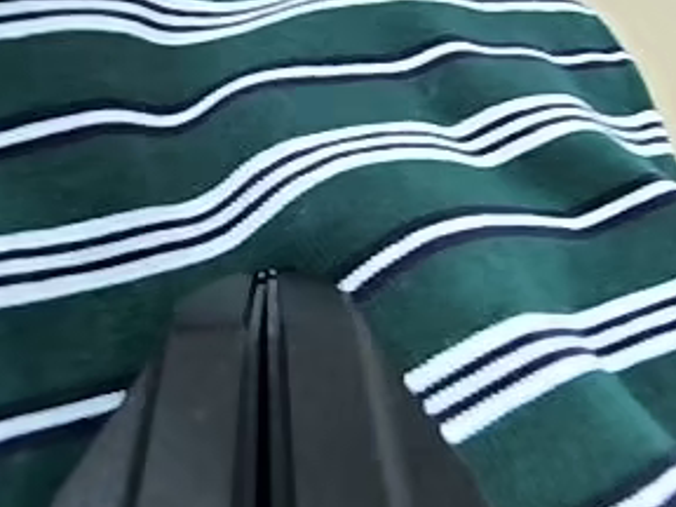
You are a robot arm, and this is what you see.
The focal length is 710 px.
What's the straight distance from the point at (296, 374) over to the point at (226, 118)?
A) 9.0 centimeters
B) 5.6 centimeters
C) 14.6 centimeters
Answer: B)
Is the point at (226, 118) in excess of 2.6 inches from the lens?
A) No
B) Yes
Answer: B)
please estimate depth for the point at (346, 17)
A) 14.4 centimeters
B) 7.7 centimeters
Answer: A)
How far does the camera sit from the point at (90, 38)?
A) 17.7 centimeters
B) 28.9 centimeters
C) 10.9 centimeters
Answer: C)
